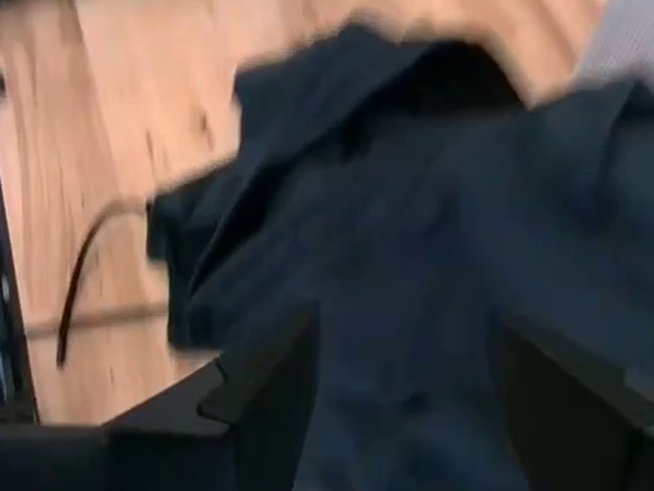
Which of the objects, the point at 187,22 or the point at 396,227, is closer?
the point at 396,227

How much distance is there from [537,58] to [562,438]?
45.1 cm

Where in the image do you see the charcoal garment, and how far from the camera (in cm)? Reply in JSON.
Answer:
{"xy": [436, 249], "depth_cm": 20.6}

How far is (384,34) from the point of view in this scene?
0.27m

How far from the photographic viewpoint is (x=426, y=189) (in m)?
0.21

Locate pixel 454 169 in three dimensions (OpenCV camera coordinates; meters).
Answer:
(0.053, -0.031, 0.197)

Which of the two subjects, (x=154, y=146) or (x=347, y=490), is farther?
(x=154, y=146)

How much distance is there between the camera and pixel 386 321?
8.36 inches

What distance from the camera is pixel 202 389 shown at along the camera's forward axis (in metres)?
0.07

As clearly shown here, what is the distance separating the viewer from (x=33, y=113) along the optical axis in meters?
0.46

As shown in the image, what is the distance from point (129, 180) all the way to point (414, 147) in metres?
0.29

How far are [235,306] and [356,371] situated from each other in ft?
0.32

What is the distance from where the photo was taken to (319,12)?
18.68 inches

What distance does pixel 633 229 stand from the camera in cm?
17.0

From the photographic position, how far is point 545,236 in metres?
0.17

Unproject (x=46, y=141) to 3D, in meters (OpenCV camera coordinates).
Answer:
(-0.251, -0.093, 0.452)

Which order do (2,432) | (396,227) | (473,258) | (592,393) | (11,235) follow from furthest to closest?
(11,235) → (396,227) → (473,258) → (592,393) → (2,432)

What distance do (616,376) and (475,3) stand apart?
483mm
